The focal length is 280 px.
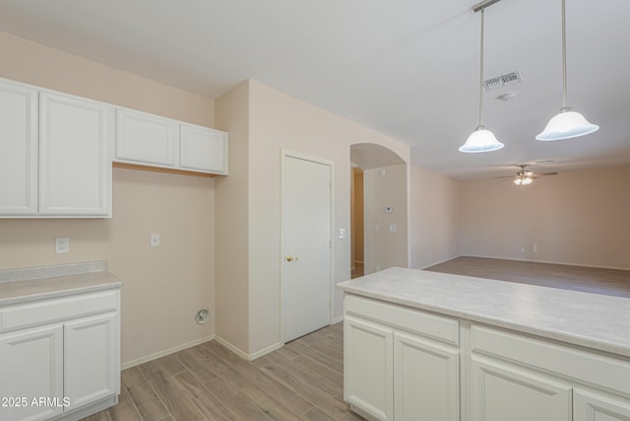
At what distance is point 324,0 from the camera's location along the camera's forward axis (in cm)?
172

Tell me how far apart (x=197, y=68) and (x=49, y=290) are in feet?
6.73

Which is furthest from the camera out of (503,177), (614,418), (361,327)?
(503,177)

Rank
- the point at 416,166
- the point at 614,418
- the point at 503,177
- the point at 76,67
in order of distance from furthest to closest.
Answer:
the point at 503,177 > the point at 416,166 > the point at 76,67 > the point at 614,418

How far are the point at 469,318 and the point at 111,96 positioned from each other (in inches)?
127

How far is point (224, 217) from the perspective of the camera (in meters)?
2.95

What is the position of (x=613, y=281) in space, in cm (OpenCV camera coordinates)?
(626, 149, 577)

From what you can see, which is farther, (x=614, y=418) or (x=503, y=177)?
(x=503, y=177)

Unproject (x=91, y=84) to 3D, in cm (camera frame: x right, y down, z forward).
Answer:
(-193, -109, 237)

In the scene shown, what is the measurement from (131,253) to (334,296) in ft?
7.56

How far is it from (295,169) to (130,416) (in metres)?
2.47

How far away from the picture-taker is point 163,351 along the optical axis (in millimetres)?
2736

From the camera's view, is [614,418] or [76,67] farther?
[76,67]

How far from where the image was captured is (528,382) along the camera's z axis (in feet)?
4.06

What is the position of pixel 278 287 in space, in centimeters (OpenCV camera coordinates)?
(-39, 81, 289)

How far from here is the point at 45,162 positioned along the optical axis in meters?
1.92

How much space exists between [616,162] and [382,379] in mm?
8403

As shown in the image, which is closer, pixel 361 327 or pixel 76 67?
pixel 361 327

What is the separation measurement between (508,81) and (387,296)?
244 cm

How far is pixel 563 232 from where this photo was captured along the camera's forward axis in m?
7.66

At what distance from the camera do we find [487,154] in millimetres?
5590

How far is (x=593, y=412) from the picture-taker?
1.11 m

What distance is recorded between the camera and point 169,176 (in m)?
2.79
